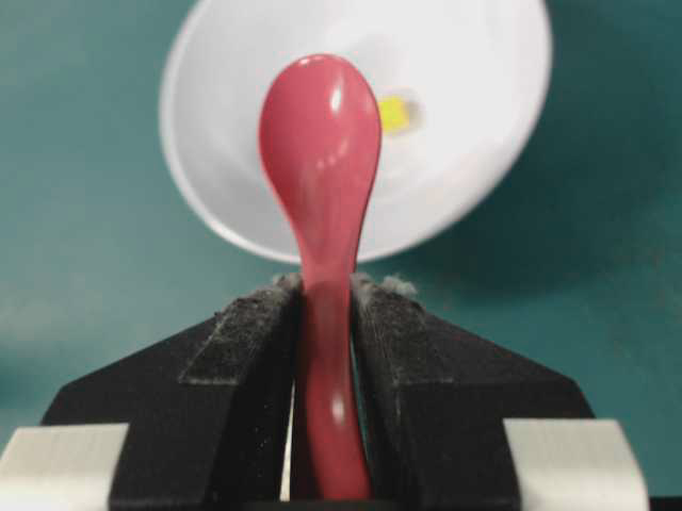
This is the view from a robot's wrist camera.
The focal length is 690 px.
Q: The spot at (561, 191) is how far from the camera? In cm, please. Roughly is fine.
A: 29 cm
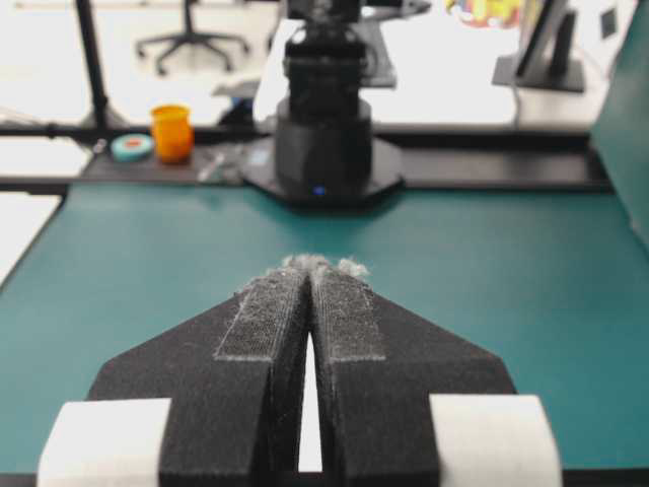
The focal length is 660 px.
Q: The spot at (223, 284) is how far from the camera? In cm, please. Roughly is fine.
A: 65 cm
